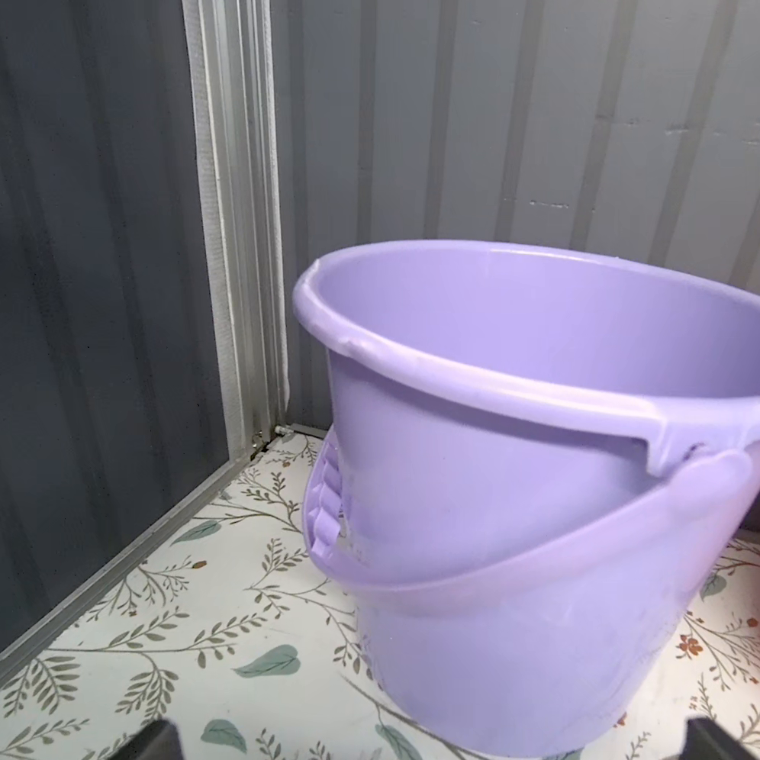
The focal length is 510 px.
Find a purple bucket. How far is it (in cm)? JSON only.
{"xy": [572, 404], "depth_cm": 12.1}
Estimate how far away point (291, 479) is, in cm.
40.0
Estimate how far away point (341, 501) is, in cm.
22.0
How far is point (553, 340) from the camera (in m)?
0.296
